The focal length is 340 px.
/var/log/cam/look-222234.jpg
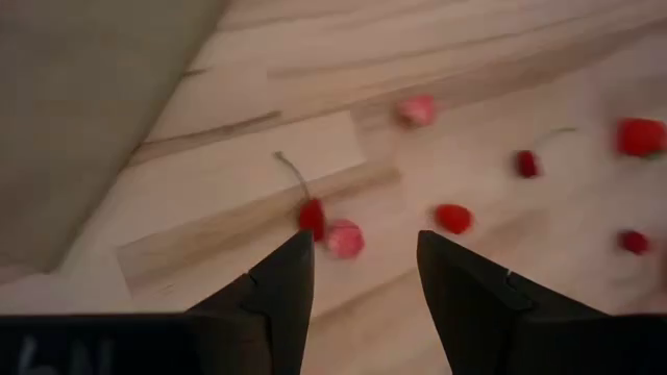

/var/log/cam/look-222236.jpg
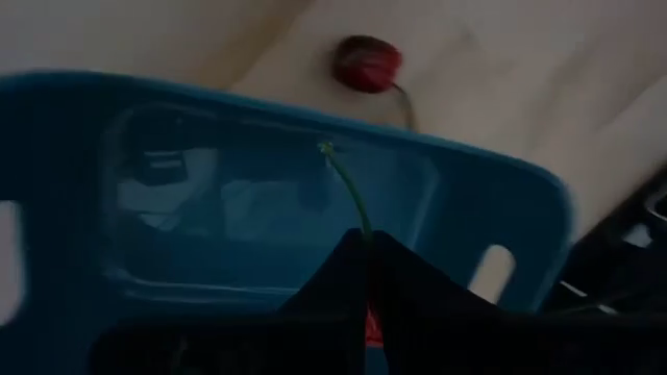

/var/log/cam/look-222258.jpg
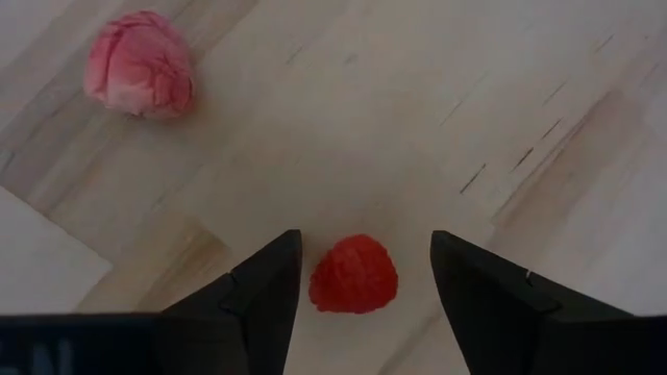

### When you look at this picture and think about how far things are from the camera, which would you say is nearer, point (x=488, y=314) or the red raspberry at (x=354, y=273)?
Point (x=488, y=314)

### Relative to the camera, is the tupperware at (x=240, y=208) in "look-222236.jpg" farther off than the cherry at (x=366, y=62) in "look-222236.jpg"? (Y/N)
Y

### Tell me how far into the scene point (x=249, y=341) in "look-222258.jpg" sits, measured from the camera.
2.4 inches

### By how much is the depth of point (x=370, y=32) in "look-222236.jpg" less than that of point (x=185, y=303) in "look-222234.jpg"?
3.7 inches

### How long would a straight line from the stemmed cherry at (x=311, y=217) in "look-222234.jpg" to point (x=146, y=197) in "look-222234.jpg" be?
4.2 inches

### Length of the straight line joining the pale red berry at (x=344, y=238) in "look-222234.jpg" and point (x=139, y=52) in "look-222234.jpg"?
6.9 inches

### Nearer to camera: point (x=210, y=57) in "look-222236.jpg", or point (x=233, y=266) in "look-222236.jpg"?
Point (x=210, y=57) in "look-222236.jpg"

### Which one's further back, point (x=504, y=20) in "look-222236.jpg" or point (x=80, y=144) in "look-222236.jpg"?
Point (x=504, y=20) in "look-222236.jpg"

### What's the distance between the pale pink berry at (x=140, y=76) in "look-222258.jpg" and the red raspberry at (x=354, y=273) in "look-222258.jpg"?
3.1 inches

